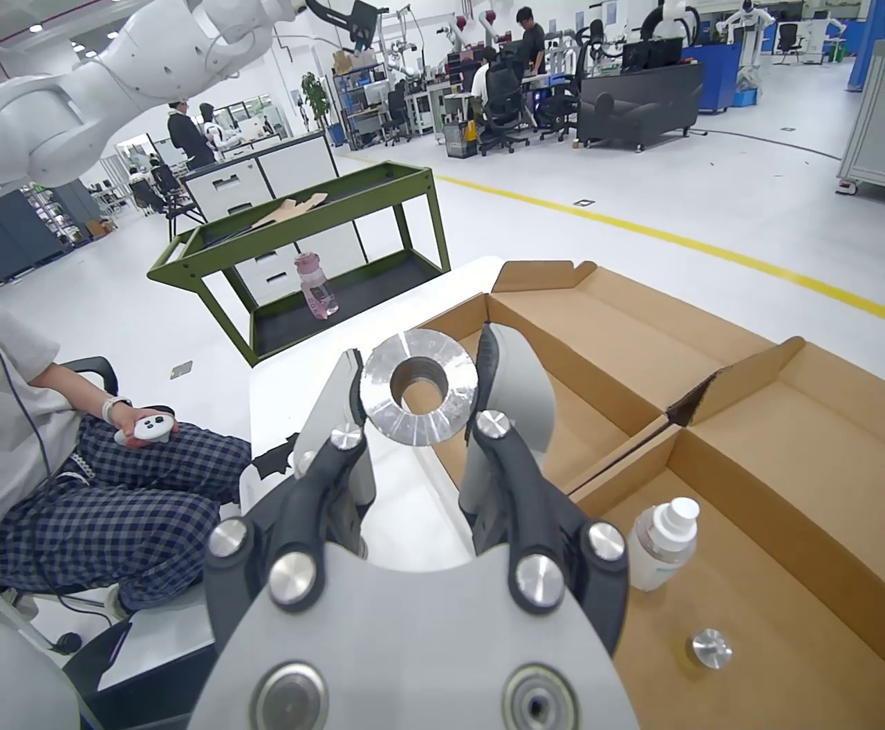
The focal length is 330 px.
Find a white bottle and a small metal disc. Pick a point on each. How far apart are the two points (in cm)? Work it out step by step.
White bottle: pixel (664, 546), depth: about 20.6 cm
Small metal disc: pixel (709, 650), depth: about 19.7 cm
Difference across the image: about 8.3 cm
Depth difference = 20.6 - 19.7 = 0.9 cm
Distance = sqrt(difference across the image^2 + depth difference^2) = sqrt(8.3^2 + 0.9^2) = 8.3 cm
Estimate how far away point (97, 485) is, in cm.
59.5
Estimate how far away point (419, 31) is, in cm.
482.4
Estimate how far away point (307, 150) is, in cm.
160.2
